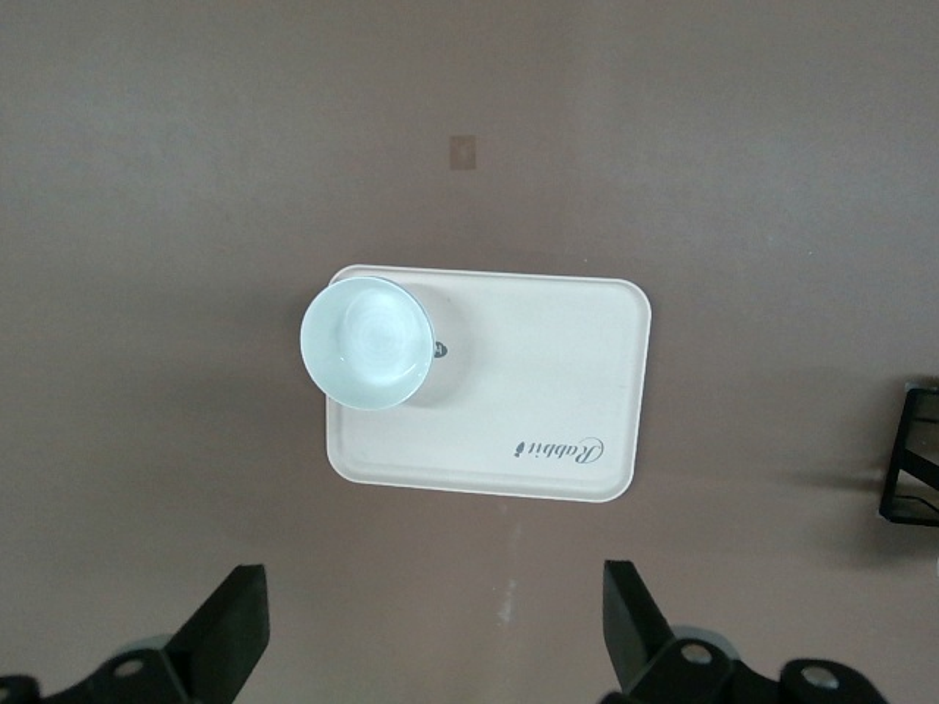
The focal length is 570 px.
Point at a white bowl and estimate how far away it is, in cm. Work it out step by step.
Position in the image: (367, 330)
Endpoints: (301, 343), (433, 343)
Size in the image = 433 − 301 = 132 px
Real size ≈ 12.1 cm
Distance from the camera = focal length × real size / size in the image = 570 × 12.1 / 132 = 52.2 cm
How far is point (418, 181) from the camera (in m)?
0.529
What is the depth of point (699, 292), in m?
0.527
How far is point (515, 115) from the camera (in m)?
0.510
